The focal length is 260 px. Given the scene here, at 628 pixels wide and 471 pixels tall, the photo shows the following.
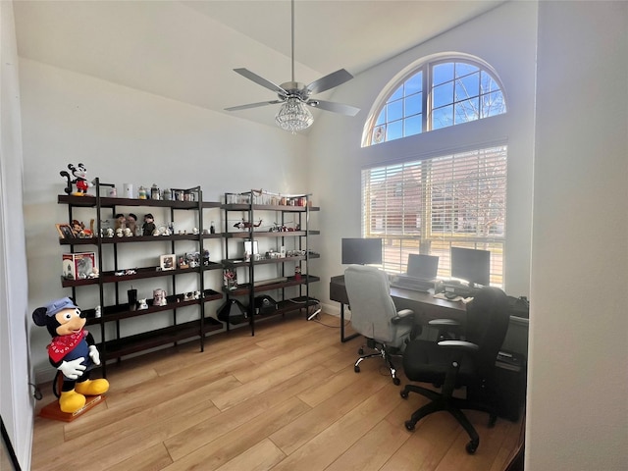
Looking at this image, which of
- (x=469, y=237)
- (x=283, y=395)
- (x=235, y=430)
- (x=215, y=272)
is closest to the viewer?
(x=235, y=430)

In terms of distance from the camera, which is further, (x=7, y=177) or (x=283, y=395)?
(x=283, y=395)

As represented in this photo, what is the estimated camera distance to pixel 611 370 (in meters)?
0.64

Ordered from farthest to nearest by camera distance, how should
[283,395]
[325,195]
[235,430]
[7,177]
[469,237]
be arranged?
[325,195]
[469,237]
[283,395]
[235,430]
[7,177]

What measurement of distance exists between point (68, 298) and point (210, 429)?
5.37 ft

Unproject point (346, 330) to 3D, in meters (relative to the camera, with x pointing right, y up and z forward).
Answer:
(0.45, -1.30, 3.54)

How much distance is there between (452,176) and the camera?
9.27 ft

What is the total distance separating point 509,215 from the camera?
240 cm

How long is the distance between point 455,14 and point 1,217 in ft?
12.6

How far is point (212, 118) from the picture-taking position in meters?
3.40

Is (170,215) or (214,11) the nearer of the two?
(214,11)

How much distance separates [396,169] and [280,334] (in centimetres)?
265

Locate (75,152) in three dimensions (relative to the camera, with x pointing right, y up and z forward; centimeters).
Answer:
(-234, 81, 252)

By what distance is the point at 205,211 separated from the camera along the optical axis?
340cm

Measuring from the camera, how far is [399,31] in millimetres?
2740

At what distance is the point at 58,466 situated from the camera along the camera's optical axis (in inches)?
62.1

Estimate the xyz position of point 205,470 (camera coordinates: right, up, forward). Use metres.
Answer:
(-0.65, -1.41, 1.55)

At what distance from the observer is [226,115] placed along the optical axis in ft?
11.5

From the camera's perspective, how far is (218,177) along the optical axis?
11.5 ft

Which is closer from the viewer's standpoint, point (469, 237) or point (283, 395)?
point (283, 395)

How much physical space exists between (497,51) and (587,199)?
268 centimetres

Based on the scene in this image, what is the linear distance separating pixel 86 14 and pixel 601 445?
3.85m

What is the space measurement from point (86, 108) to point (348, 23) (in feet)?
9.04
